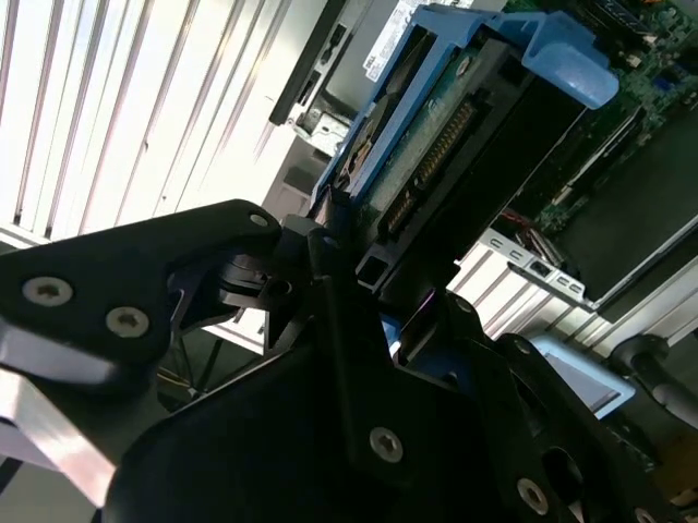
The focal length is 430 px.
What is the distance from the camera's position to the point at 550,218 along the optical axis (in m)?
0.519

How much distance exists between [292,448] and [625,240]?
44.9cm

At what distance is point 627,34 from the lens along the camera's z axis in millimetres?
405

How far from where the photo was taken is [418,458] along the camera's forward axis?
0.216 feet

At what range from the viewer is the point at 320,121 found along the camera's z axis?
31.9cm

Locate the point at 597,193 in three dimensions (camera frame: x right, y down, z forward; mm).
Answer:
(290, -77, 497)

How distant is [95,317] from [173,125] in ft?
1.601

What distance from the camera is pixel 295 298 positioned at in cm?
11.4

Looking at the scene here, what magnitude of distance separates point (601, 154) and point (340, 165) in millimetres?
318

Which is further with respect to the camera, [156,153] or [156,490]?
[156,153]

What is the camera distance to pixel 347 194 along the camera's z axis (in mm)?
164

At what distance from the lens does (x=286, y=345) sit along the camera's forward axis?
97mm

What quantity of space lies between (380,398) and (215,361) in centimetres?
187.5

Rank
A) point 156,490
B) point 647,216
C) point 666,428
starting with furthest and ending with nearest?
1. point 666,428
2. point 647,216
3. point 156,490

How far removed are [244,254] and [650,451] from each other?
8.059ft

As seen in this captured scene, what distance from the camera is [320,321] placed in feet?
0.292

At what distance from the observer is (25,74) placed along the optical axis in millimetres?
474

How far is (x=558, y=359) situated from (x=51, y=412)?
2.177 ft

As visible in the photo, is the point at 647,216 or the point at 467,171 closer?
the point at 467,171

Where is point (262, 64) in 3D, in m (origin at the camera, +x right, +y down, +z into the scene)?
(-0.090, -0.208, 0.459)

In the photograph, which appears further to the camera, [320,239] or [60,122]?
[60,122]

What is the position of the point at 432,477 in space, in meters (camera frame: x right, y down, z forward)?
(0.013, 0.034, 0.067)

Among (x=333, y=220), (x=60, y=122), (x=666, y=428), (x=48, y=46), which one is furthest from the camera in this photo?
(x=666, y=428)
